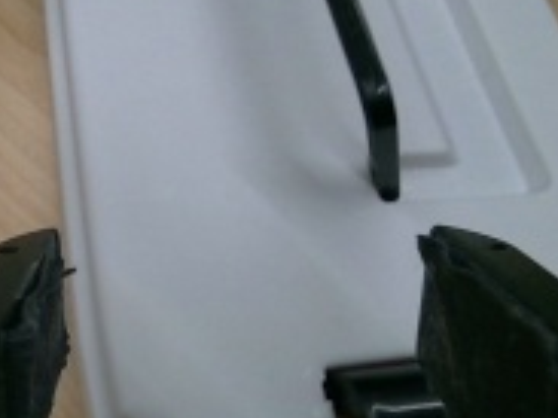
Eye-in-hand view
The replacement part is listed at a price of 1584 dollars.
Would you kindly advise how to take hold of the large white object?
Please grasp it gently by the black handle, keeping the grip steady.
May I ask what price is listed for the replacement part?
The replacement part is listed at 1584 dollars.
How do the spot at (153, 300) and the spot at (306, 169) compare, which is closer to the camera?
The spot at (153, 300) is nearer the lens.
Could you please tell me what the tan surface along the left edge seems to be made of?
Wood or a wood-look material.
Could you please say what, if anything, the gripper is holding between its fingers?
The gripper does not appear to be holding anything between its fingers.
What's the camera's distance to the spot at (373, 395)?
Roughly 15.3 cm from the viewpoint.
